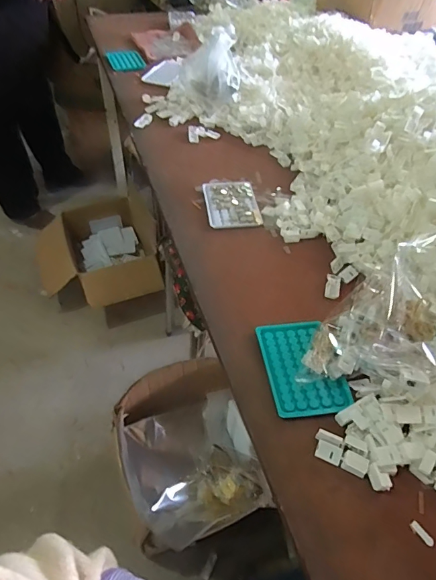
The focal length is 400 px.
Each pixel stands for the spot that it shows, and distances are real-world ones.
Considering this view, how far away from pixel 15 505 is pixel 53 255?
35.80 inches

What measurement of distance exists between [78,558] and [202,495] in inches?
26.22

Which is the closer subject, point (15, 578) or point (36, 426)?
point (15, 578)

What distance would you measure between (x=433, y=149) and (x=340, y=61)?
1.551 ft

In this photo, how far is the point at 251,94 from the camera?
977mm

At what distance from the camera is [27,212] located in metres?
1.855

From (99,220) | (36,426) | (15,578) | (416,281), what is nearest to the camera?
(15,578)

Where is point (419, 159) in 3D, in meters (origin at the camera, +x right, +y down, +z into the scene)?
(0.352, -0.228, 0.703)

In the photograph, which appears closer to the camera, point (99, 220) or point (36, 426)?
point (36, 426)

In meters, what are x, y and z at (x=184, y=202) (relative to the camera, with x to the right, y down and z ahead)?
(-0.062, -0.163, 0.748)

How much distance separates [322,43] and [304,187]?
557 mm

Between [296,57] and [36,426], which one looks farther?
[36,426]

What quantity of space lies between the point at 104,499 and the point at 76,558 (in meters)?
0.925

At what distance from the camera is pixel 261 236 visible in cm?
70.1

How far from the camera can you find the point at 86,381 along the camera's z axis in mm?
1286

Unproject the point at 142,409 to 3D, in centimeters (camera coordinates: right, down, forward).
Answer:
(-18.6, 29.5, 98.8)

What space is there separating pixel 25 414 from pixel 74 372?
18.2 centimetres

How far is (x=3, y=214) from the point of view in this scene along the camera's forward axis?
6.174 ft

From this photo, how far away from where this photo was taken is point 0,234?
1785 mm

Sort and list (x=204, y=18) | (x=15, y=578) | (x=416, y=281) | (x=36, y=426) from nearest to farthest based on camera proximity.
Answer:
1. (x=15, y=578)
2. (x=416, y=281)
3. (x=36, y=426)
4. (x=204, y=18)

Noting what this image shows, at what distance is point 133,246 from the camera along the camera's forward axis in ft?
5.576

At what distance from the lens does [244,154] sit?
2.913ft

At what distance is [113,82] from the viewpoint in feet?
3.662
